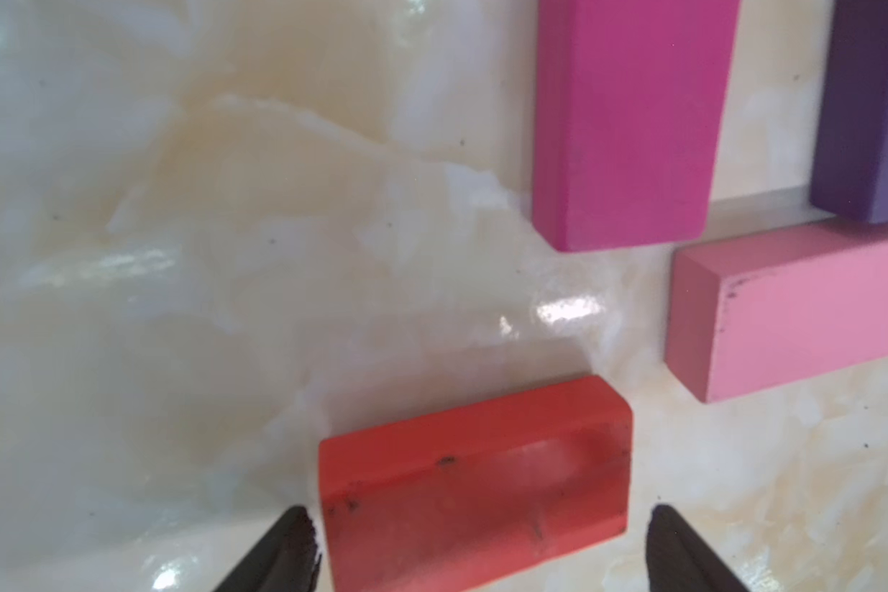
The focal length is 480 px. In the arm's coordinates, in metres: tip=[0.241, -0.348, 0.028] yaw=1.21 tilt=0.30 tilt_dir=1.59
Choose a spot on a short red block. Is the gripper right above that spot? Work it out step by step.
Short red block: pixel (472, 500)
Going straight down, the gripper lands at: (483, 535)
Gap right in the image ≈ -0.003 m
Gap up in the image ≈ 0.011 m
Image right, in the arm's axes = (cos(yaw), sin(yaw)) = (cos(1.21), sin(1.21)) = (0.353, 0.936)
Image up, in the arm's axes = (-sin(yaw), cos(yaw)) = (-0.936, 0.353)
Move = gap right × image right + gap up × image up = -0.003 × (0.353, 0.936) + 0.011 × (-0.936, 0.353) = (-0.011, 0.001) m
Goal = tip + move = (0.241, -0.348) + (-0.011, 0.001) = (0.230, -0.347) m
Length of the move = √((-0.011)² + 0.001²) = 0.011 m
Lined up (within 0.02 m)? 0.011 < 0.02, so yes
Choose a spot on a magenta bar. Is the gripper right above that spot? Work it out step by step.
Magenta bar: pixel (636, 42)
Going straight down, the gripper lands at: (483, 535)
Gap right in the image ≈ 0.023 m
Gap up in the image ≈ 0.084 m
Image right, in the arm's axes = (cos(yaw), sin(yaw)) = (cos(1.21), sin(1.21)) = (0.353, 0.936)
Image up, in the arm's axes = (-sin(yaw), cos(yaw)) = (-0.936, 0.353)
Move = gap right × image right + gap up × image up = 0.023 × (0.353, 0.936) + 0.084 × (-0.936, 0.353) = (-0.071, 0.051) m
Goal = tip + move = (0.241, -0.348) + (-0.071, 0.051) = (0.170, -0.297) m
Length of the move = √((-0.071)² + 0.051²) = 0.087 m
Lined up (within 0.02 m)? 0.087 ≥ 0.02, so no
